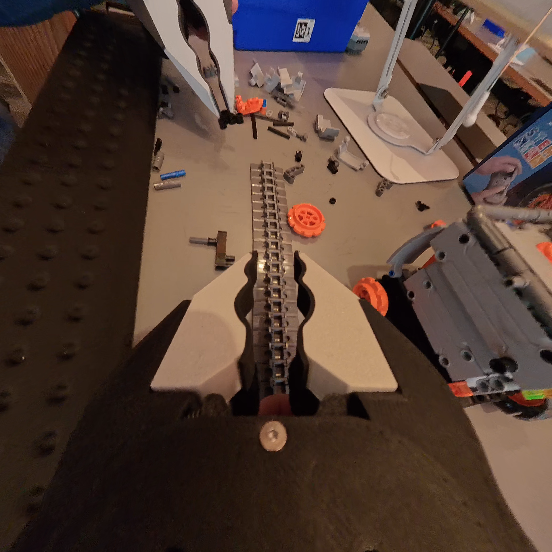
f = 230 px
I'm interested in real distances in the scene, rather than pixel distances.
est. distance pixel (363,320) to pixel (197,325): 59 mm
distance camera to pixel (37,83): 562 mm
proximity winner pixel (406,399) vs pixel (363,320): pixel (406,399)
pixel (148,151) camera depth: 228 mm
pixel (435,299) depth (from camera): 157 mm
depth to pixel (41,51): 518 mm
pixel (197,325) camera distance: 81 mm
